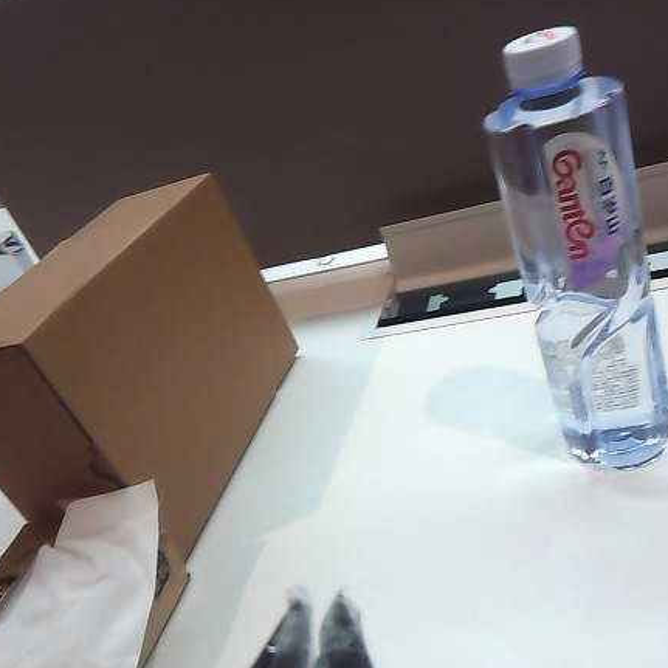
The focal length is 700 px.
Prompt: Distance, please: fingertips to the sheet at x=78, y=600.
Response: 31.5 cm

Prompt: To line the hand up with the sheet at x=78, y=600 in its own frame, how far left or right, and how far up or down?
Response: 15.2 cm left, then 21.9 cm down

